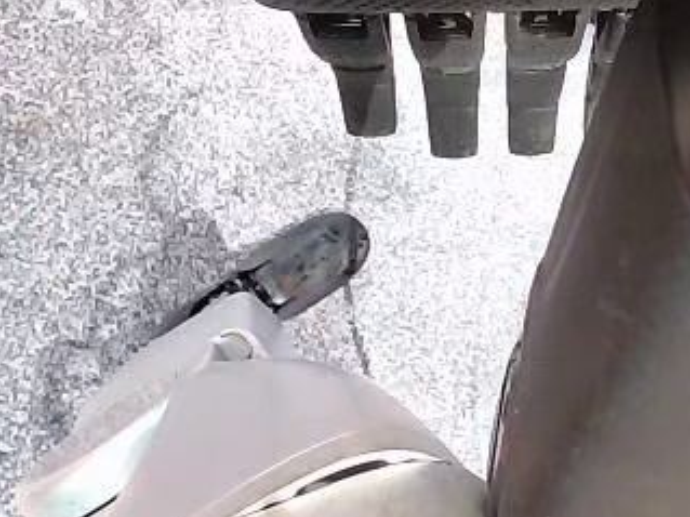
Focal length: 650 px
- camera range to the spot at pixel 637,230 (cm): 5.7
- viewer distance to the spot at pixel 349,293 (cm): 62.9
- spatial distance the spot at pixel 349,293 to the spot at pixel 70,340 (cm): 22.7
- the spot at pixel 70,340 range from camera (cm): 61.5
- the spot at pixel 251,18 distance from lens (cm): 63.7
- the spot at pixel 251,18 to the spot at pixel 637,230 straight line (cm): 63.2
